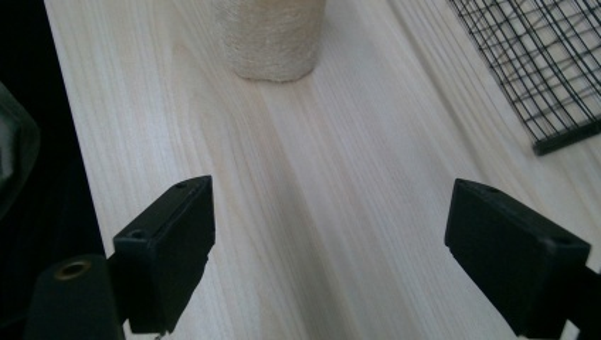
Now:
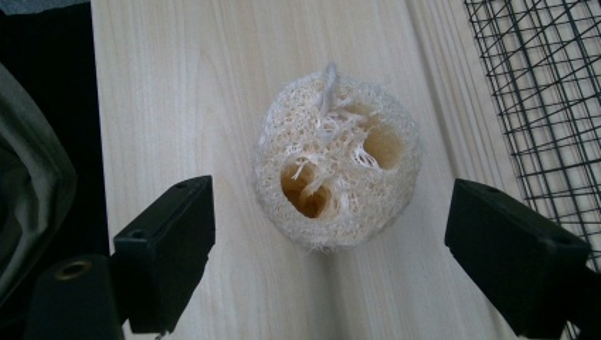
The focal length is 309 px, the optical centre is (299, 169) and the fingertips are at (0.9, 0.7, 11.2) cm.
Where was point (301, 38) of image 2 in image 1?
out of view
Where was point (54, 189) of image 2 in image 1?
[16, 136]
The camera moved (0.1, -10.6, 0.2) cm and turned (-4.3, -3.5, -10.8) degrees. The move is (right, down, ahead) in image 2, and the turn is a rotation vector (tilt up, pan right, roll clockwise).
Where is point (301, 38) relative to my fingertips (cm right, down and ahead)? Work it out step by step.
In image 1: out of view, so can't triangulate
Depth ≈ 20.0 cm
Right of the camera = (x - centre x) × depth / focal length = (301 - 299) × 20.0 / 309 = 0.1 cm
Down from the camera = (y - centre y) × depth / focal length = (38 - 169) × 20.0 / 309 = -8.5 cm
Offset = (right, down, depth) - fingertips = (0.1, -8.5, 20.0) - (0.9, 0.7, 11.2) = (-0.8, -9.2, 8.8) cm
Is that point where the fingertips would close? no
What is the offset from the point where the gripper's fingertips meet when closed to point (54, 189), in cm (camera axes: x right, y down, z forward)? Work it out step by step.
In image 1: (16, 136)
Lens distortion: small
Corrected for the turn = (16, 136) rotated by (4.3, 3.5, 10.8) degrees = (57, 66)
Disparity in y = 66 - 189 = -123 px
Pixels from centre = 66 - 169 = -103 px
Depth = (focal length × move down - pixels from centre × move ahead) / disparity = (309 × (-10.6) - (-103) × 0.2) / (-123) = (-3275.4 - (-20.6)) / (-123) = -3254.8 / (-123) = 26.5 cm
Right of the camera ≈ -21.3 cm
Down from the camera ≈ 1.7 cm
Offset = (right, down, depth) - fingertips = (-21.3, 1.7, 26.5) - (0.9, 0.7, 11.2) = (-22.2, 1.0, 15.3) cm
Is that point where the fingertips would close? no
